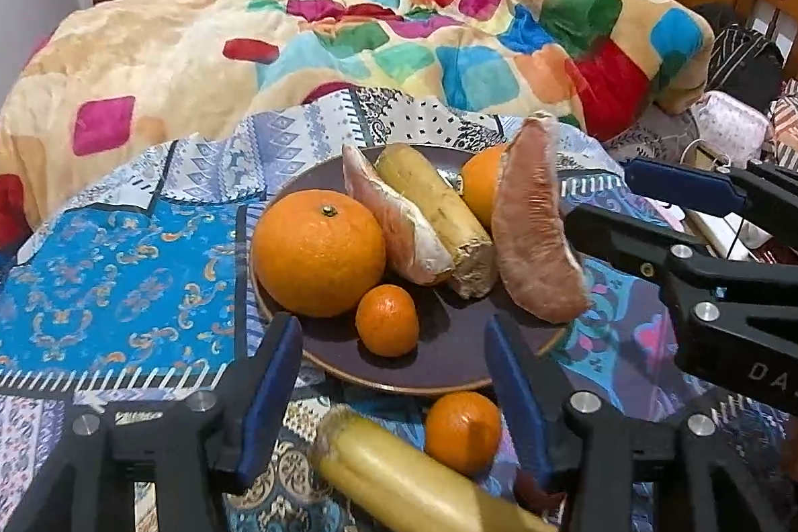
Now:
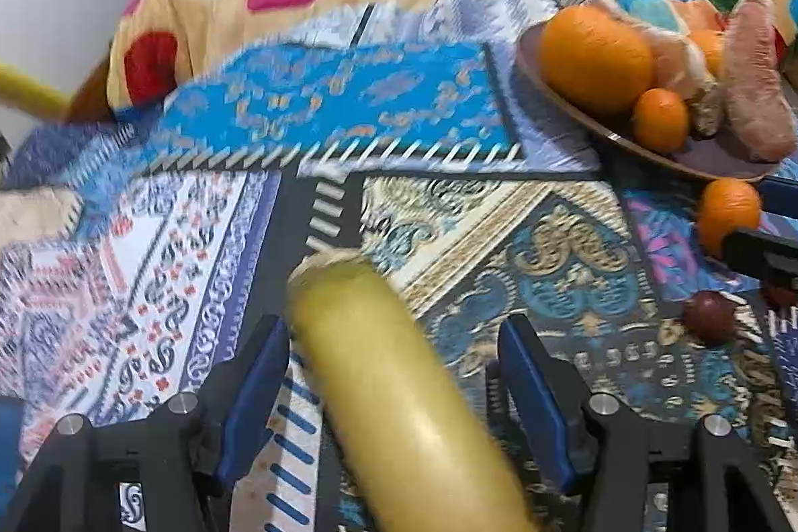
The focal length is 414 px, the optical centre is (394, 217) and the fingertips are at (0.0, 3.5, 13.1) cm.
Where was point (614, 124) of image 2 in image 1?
[339, 326]
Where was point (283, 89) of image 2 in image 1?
[64, 300]
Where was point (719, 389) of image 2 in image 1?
out of view
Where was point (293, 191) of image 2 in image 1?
[71, 421]
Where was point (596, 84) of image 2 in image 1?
[303, 299]
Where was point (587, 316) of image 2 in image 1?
out of view
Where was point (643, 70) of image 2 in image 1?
[367, 262]
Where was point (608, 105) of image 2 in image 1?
[325, 314]
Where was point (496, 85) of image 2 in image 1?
[242, 272]
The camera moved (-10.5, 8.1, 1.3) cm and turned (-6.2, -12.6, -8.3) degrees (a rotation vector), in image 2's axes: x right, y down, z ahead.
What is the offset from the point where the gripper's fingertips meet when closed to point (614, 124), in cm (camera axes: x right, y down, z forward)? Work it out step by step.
Match in image 1: (339, 326)
Lens distortion: too large to triangulate
Estimated depth ~ 19.8 cm
Right of the camera ~ 11.9 cm
Down from the camera ~ -5.0 cm
From the fingertips = (right, down, depth) - fingertips = (11.9, -5.0, 19.8) - (0.0, 3.5, 13.1) = (11.9, -8.5, 6.7) cm
Between the fingers? no
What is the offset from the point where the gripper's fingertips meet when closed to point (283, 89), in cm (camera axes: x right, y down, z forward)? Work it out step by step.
Match in image 1: (64, 300)
Lens distortion: too large to triangulate
Estimated depth ~ 24.1 cm
Right of the camera ~ -6.9 cm
Down from the camera ~ -7.9 cm
From the fingertips = (right, down, depth) - fingertips = (-6.9, -7.9, 24.1) - (0.0, 3.5, 13.1) = (-6.9, -11.4, 11.0) cm
Between the fingers? no
